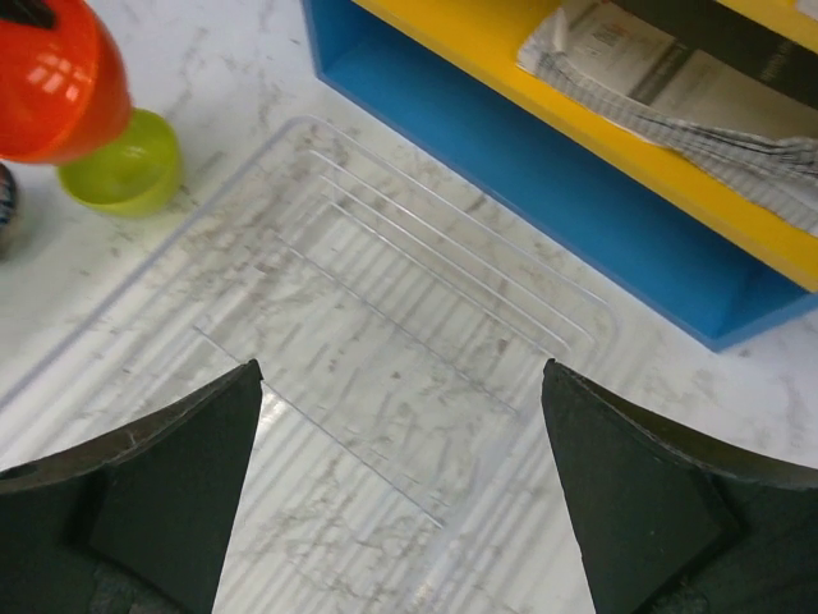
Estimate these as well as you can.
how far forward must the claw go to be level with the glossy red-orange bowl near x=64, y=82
Still 25.5 centimeters.
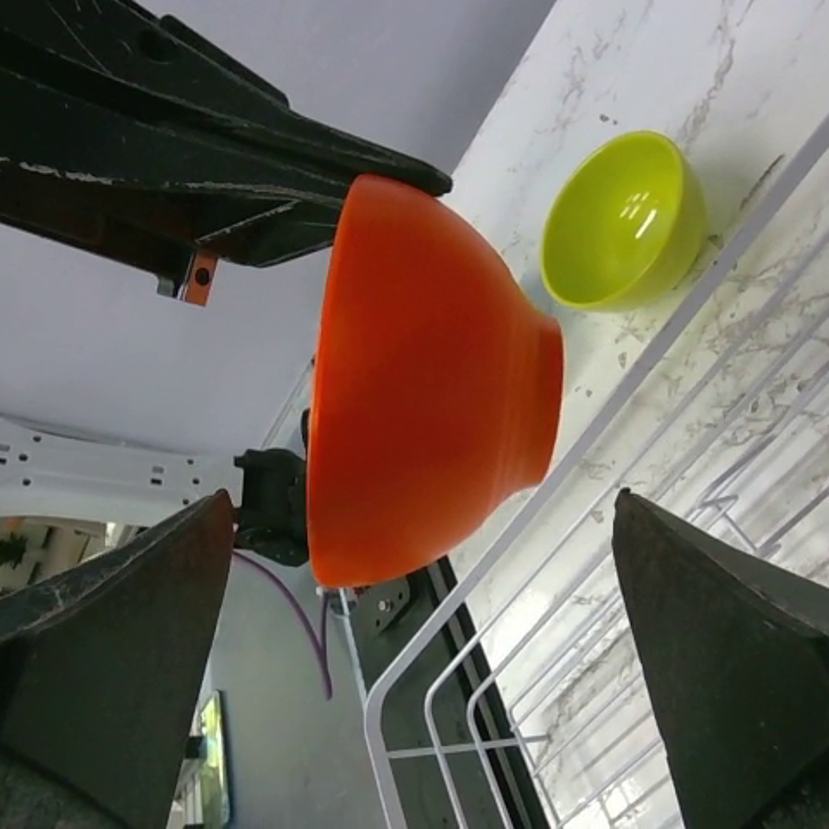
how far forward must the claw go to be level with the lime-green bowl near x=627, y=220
Still 30.7 centimeters.
